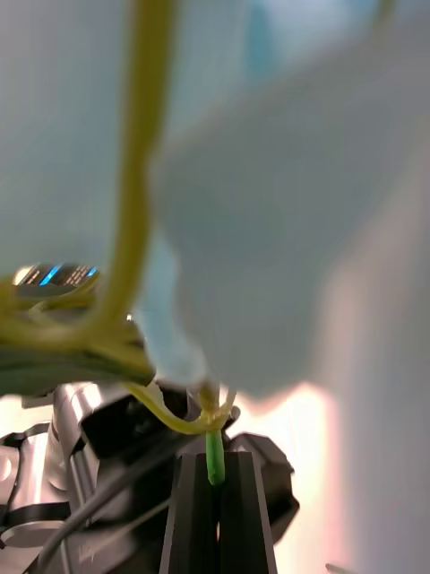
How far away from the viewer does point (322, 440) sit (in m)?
0.537

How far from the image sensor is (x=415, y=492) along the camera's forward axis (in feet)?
1.290

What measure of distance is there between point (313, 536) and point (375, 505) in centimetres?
10.0

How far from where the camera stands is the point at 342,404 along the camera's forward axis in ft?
1.797

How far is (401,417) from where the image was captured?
458mm

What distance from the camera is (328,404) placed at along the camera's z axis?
22.46 inches

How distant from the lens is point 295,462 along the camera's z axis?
552 mm

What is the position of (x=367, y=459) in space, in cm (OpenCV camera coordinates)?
(20.8, 22.6, 46.1)

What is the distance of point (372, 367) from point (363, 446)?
4.38 inches

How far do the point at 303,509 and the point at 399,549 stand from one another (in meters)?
0.141

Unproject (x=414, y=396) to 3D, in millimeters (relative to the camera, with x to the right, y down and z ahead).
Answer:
(269, 144, 461)

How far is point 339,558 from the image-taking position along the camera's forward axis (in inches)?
16.40

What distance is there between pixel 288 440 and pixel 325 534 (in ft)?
0.516

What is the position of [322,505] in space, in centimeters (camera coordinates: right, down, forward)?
(15.2, 29.5, 47.4)

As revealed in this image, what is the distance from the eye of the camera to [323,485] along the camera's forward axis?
490mm

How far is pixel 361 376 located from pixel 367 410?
5.8 centimetres

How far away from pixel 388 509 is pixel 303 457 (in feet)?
0.505

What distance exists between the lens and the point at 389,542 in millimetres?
386
